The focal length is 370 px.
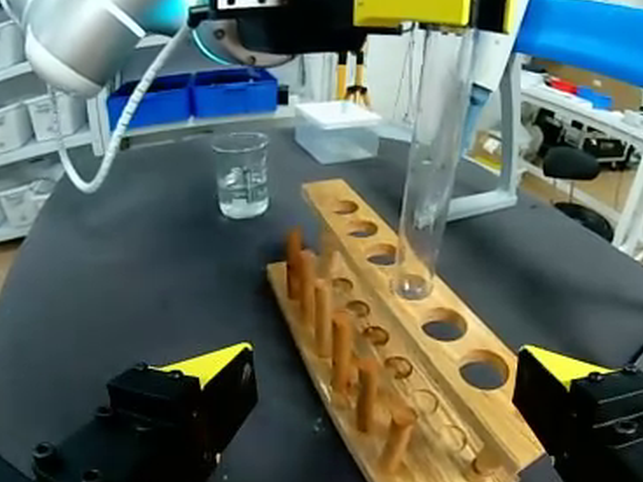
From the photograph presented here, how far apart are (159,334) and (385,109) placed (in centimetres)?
256.5

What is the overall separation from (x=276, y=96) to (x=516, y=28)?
1.67 meters

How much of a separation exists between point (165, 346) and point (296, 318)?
0.343ft

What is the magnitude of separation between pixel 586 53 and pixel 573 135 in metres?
3.11

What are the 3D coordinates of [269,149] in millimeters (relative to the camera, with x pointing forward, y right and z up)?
(601, -89, 151)

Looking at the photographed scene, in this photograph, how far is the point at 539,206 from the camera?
1.432 feet

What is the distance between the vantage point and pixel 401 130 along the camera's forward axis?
2.036ft

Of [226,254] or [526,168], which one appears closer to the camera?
[226,254]

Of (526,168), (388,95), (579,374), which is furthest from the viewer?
(388,95)

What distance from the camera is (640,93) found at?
2.28 metres

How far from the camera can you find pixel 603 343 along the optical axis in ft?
0.76

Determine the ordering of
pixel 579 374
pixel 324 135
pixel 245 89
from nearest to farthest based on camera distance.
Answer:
pixel 579 374, pixel 324 135, pixel 245 89

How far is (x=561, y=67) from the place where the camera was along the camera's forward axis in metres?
2.42

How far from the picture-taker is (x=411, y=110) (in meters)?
2.60

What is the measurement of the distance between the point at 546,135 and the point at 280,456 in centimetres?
337.3

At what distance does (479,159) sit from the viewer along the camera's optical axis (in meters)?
2.11

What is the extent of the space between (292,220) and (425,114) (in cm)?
28.4

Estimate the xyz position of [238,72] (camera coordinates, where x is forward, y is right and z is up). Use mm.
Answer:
(1970, -519, 967)

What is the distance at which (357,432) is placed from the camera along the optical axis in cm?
18.6

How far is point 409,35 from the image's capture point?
2.27 m

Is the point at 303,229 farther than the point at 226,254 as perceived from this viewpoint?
Yes

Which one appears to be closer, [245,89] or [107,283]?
[107,283]

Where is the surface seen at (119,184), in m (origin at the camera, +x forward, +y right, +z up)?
(0.498, -0.312, 0.080)
